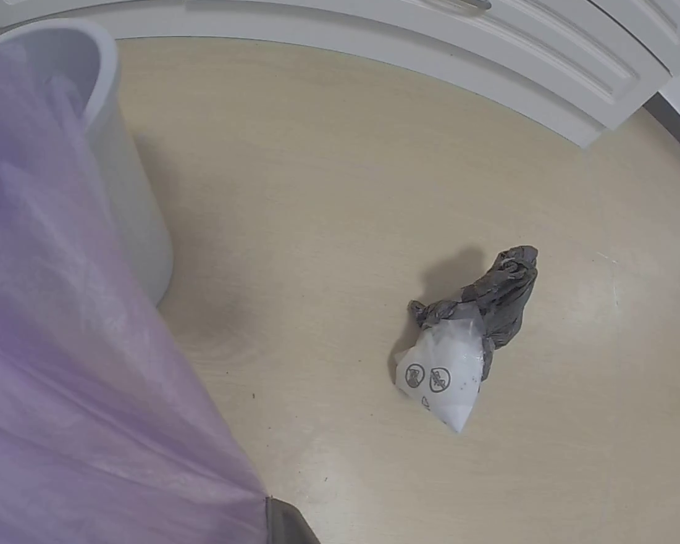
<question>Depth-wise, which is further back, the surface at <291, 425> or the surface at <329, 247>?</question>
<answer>The surface at <329, 247>.</answer>
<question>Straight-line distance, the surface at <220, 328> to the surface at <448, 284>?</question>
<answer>Approximately 28.2 centimetres.</answer>
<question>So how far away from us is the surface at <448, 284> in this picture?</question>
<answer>Approximately 41.1 centimetres.</answer>
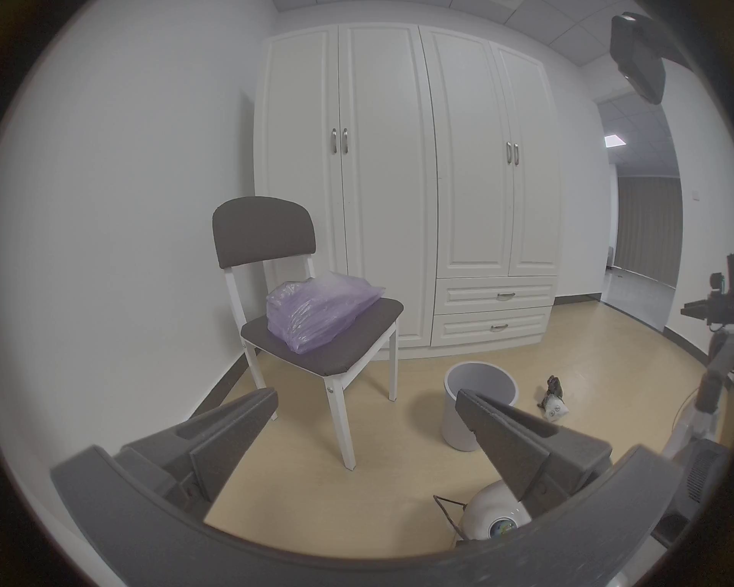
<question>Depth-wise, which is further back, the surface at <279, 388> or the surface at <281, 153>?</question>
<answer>The surface at <279, 388>.</answer>
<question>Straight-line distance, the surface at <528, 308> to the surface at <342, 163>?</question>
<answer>Approximately 120.4 centimetres.</answer>
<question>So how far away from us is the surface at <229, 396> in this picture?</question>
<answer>Approximately 75.4 centimetres.</answer>
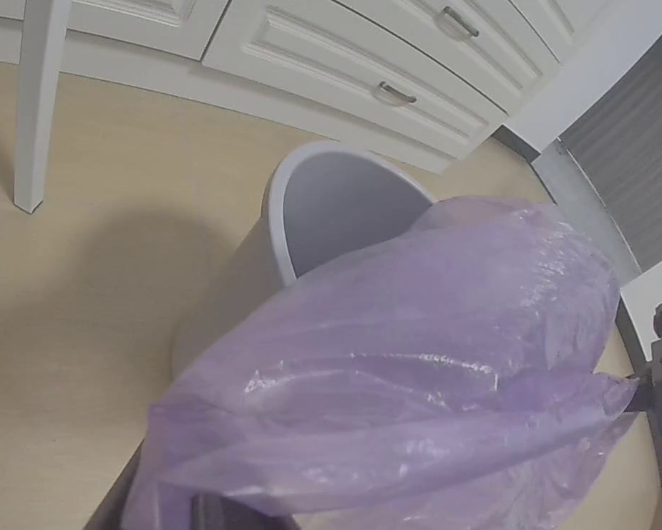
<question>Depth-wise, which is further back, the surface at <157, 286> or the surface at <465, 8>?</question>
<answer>The surface at <465, 8>.</answer>
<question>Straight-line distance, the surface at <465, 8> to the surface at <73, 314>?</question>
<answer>Approximately 78.3 centimetres.</answer>
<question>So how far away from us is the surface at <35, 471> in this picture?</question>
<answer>Approximately 21.9 centimetres.</answer>
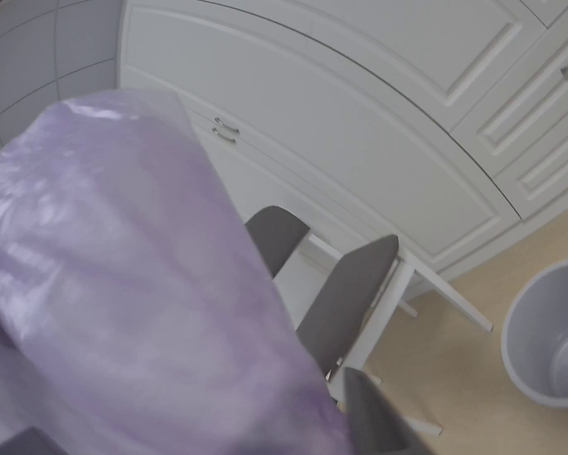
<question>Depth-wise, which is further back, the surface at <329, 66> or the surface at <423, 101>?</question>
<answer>The surface at <329, 66>.</answer>
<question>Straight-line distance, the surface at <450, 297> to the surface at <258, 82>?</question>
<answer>Approximately 81.8 centimetres.</answer>
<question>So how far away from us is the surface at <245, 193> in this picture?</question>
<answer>Approximately 94.1 centimetres.</answer>
